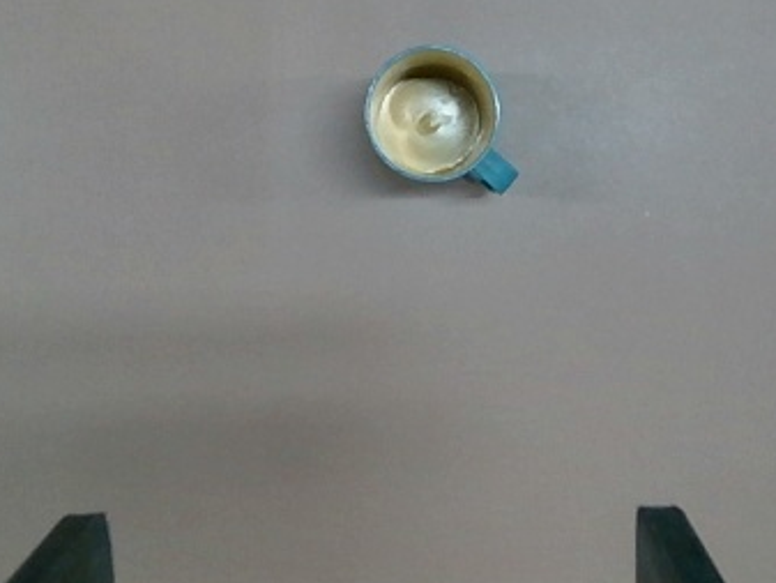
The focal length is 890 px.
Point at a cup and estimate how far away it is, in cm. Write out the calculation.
Location: (431, 111)
Opposite edges: (372, 142), (499, 109)
Size in pixels = sqrt((499 - 372)**2 + (142 - 109)**2) = 131 px
Real size ~ 8.8 cm
Depth = focal length * real size / size in pixels = 890 * 8.8 / 131 = 59.8 cm
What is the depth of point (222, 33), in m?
0.633
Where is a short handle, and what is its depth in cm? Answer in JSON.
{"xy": [491, 173], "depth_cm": 60.8}
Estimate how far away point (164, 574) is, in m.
0.633
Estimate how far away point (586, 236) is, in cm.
63.5
